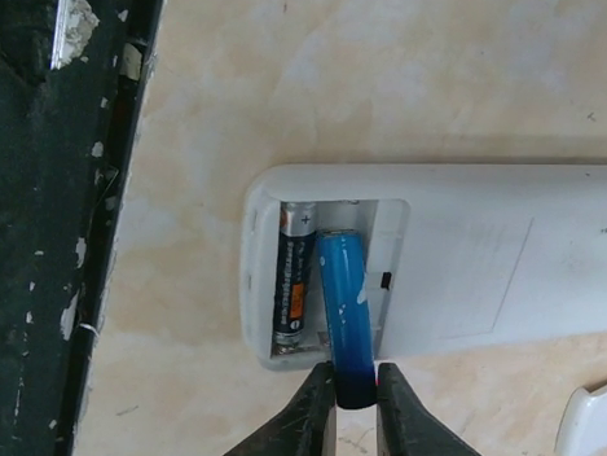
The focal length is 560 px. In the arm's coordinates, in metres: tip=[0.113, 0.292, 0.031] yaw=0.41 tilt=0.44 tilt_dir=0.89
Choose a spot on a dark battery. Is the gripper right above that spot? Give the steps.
Dark battery: pixel (298, 213)
Going straight down, the gripper lands at: (334, 329)
Error right in the image ≈ -0.011 m
Error up in the image ≈ 0.047 m
Image right, in the arm's axes = (cos(yaw), sin(yaw)) = (cos(0.41), sin(0.41)) = (0.917, 0.399)
Image up, in the arm's axes = (-sin(yaw), cos(yaw)) = (-0.399, 0.917)
Move = error right × image right + error up × image up = -0.011 × (0.917, 0.399) + 0.047 × (-0.399, 0.917) = (-0.029, 0.039) m
Goal = tip + move = (0.113, 0.292) + (-0.029, 0.039) = (0.084, 0.331) m
Length of the move = √((-0.029)² + 0.039²) = 0.049 m
Lined up (within 0.02 m)? 0.049 ≥ 0.02, so no
